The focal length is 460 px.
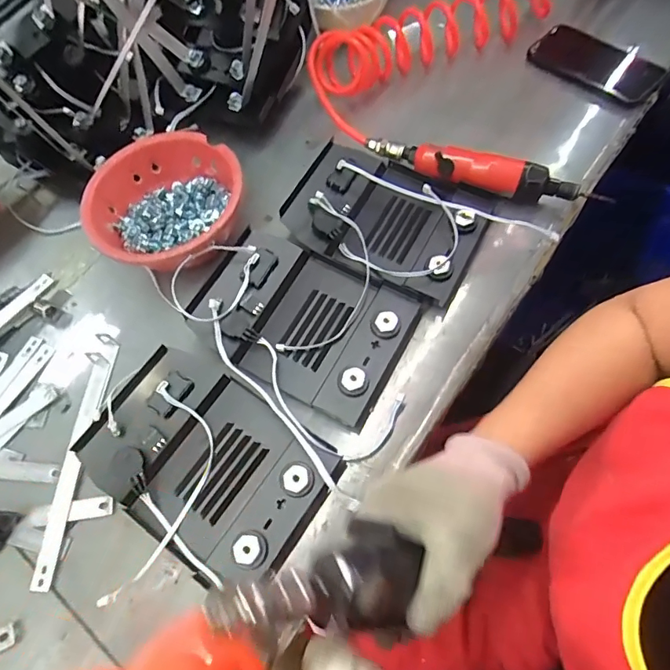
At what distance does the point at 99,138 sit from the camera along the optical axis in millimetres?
599

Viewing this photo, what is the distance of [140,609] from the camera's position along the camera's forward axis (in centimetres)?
39.9

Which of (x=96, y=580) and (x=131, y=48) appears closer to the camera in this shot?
(x=96, y=580)

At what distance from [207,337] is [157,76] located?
0.364m

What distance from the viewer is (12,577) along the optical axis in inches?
16.66

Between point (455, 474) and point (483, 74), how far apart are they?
59.5 centimetres

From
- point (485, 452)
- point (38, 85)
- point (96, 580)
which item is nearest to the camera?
point (485, 452)

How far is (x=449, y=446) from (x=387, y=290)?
21.3 cm

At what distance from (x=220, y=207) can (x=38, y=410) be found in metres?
0.297

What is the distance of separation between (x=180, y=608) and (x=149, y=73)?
60.9cm

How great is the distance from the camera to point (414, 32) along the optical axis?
0.602 meters

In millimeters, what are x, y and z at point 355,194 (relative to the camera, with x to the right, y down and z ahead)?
(25, -166, 549)

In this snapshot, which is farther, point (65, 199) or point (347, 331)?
point (65, 199)

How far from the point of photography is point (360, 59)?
0.607 m

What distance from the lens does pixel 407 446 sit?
16.88 inches

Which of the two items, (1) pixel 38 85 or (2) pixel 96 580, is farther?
(1) pixel 38 85

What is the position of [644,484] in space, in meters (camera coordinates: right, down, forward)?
(0.199, 0.096, 0.299)

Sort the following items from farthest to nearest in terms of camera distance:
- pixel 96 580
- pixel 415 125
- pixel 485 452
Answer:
1. pixel 415 125
2. pixel 96 580
3. pixel 485 452

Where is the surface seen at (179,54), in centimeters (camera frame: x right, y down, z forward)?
(-20.9, -37.6, 62.3)

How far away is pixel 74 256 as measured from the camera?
1.903ft

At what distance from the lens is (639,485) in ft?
0.991

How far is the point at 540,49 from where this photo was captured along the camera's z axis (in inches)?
23.82
